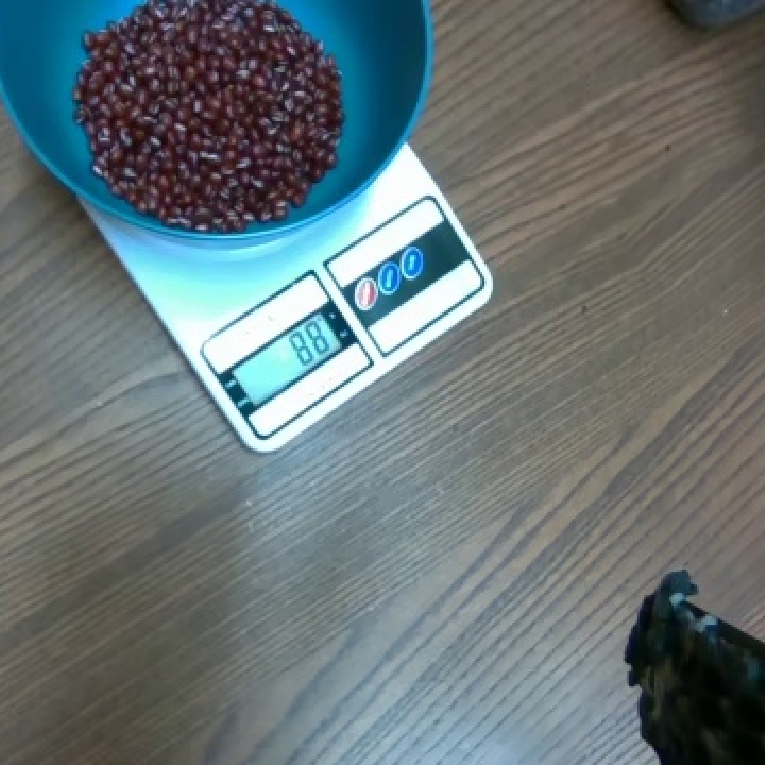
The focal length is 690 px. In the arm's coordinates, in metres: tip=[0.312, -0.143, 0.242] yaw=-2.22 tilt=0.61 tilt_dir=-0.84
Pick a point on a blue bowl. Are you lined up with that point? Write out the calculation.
Blue bowl: pixel (389, 66)
Going straight down, the gripper lands at: (247, 522)
Error right in the image ≈ 0.053 m
Error up in the image ≈ 0.198 m
Image right, in the arm's axes = (cos(yaw), sin(yaw)) = (cos(-2.22), sin(-2.22)) = (-0.605, -0.797)
Image up, in the arm's axes = (-sin(yaw), cos(yaw)) = (0.797, -0.605)
Move = error right × image right + error up × image up = 0.053 × (-0.605, -0.797) + 0.198 × (0.797, -0.605) = (0.126, -0.162) m
Target = tip + move = (0.312, -0.143) + (0.126, -0.162) = (0.438, -0.305) m
Length of the move = √(0.126² + (-0.162)²) = 0.205 m
Lined up (within 0.02 m)? 0.205 ≥ 0.02, so no
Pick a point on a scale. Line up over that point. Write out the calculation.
Scale: pixel (315, 343)
Going straight down, the gripper lands at: (247, 522)
Error right in the image ≈ 0.030 m
Error up in the image ≈ 0.087 m
Image right, in the arm's axes = (cos(yaw), sin(yaw)) = (cos(-2.22), sin(-2.22)) = (-0.605, -0.797)
Image up, in the arm's axes = (-sin(yaw), cos(yaw)) = (0.797, -0.605)
Move = error right × image right + error up × image up = 0.030 × (-0.605, -0.797) + 0.087 × (0.797, -0.605) = (0.051, -0.077) m
Target = tip + move = (0.312, -0.143) + (0.051, -0.077) = (0.363, -0.220) m
Length of the move = √(0.051² + (-0.077)²) = 0.092 m
Already lined up (within 0.02 m)? 0.092 ≥ 0.02, so no
